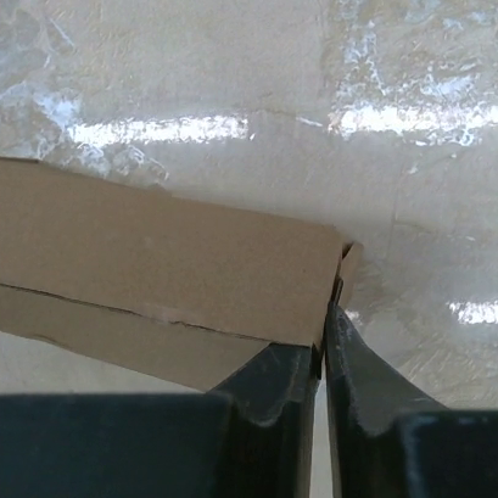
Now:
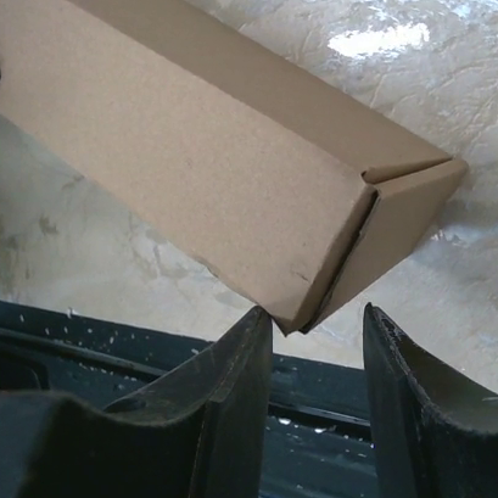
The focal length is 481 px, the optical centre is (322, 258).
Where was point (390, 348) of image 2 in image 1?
on the gripper
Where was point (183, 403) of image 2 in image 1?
on the gripper
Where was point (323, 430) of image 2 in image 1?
out of view
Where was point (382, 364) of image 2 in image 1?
on the gripper
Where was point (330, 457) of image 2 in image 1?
out of view
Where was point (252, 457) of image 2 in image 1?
on the gripper
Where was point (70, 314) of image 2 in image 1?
out of view
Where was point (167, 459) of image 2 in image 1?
on the gripper
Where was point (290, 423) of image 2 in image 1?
out of view
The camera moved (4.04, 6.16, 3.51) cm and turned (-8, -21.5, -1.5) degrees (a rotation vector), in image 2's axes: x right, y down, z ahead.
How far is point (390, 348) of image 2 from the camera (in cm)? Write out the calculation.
Match in image 1: it moves with the camera, so can't triangulate
Estimated depth: about 10.6 cm
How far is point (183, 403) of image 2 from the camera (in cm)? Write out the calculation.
Match in image 1: it moves with the camera, so can't triangulate
Estimated depth: about 7.4 cm
